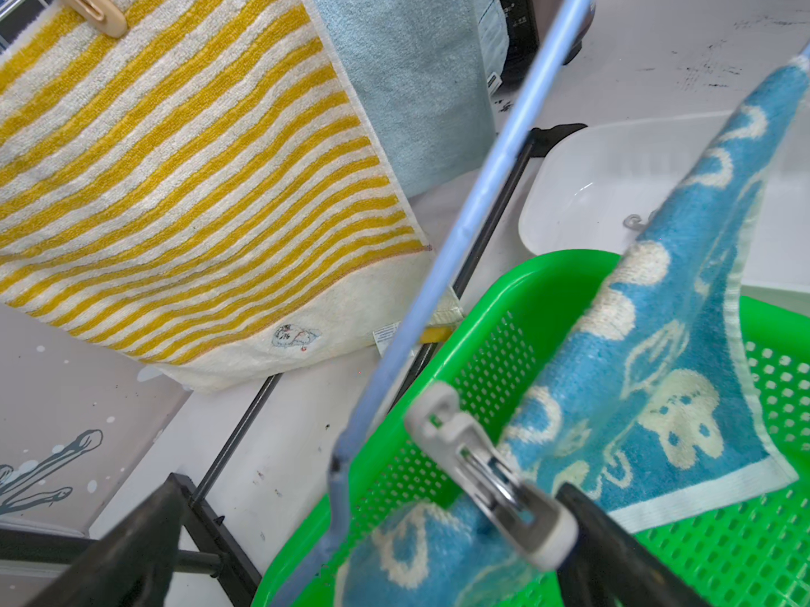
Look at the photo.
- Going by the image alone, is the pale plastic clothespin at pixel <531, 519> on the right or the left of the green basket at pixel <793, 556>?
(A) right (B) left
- (B) left
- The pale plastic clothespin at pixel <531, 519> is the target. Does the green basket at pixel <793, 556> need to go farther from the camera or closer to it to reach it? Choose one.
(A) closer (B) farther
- (A) closer
